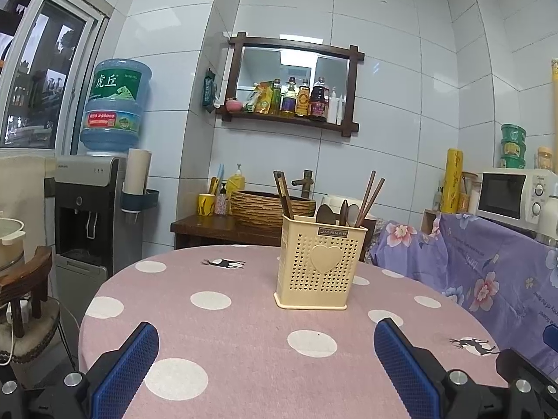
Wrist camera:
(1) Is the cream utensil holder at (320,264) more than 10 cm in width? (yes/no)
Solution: Yes
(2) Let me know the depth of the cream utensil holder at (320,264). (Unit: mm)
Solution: I'd estimate 448 mm.
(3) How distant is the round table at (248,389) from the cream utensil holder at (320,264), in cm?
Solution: It's about 25.1 cm.
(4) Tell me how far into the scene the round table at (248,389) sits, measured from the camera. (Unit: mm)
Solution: It's 259 mm away.
